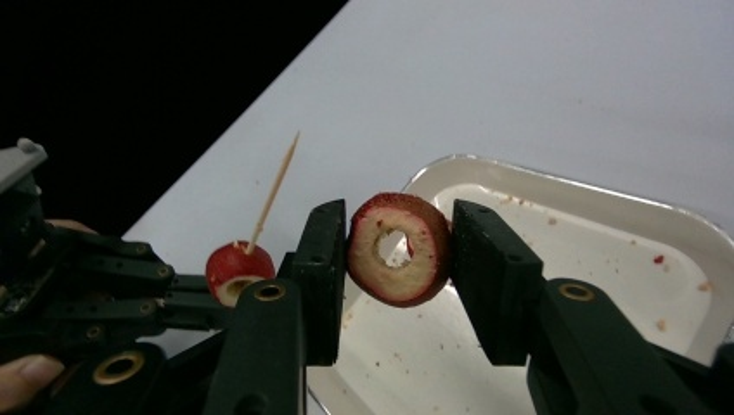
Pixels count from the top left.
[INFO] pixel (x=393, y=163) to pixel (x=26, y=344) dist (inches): 8.7
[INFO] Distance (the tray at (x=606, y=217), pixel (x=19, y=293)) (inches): 10.5
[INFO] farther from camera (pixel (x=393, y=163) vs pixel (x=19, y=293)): pixel (x=393, y=163)
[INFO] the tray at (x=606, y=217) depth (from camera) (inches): 6.5
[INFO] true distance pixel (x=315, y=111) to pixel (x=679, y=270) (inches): 12.8
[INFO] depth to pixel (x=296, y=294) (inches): 2.7
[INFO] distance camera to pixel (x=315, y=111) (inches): 15.3
